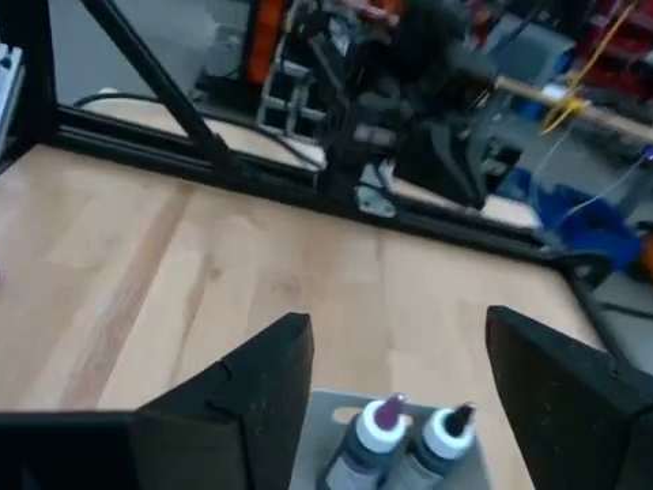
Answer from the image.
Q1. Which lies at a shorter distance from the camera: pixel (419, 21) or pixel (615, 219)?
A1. pixel (419, 21)

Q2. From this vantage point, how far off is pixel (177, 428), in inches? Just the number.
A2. 1.7

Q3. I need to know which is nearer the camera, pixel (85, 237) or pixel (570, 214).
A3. pixel (85, 237)

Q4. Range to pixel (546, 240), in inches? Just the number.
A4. 26.2

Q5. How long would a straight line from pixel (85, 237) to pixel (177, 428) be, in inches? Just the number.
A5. 18.0

